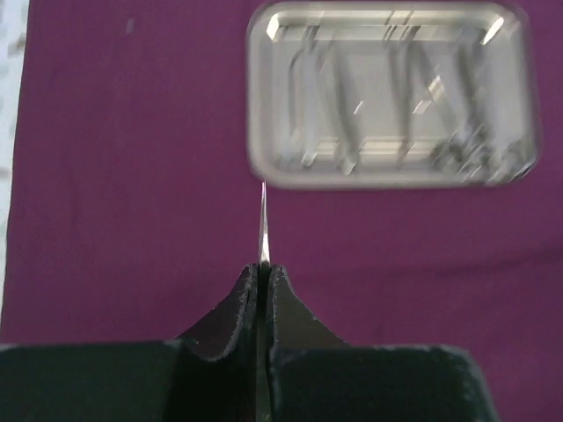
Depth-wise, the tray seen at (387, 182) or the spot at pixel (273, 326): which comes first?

I'd say the spot at pixel (273, 326).

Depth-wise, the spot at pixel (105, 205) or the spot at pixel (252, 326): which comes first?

I'd say the spot at pixel (252, 326).

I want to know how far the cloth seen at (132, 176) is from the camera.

The cloth seen at (132, 176) sits about 27.9 cm away.

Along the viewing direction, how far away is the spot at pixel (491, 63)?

Close to 30.2 cm.

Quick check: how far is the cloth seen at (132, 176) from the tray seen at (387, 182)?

About 21.0 cm apart.

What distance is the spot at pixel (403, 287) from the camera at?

About 27.7 cm from the camera.

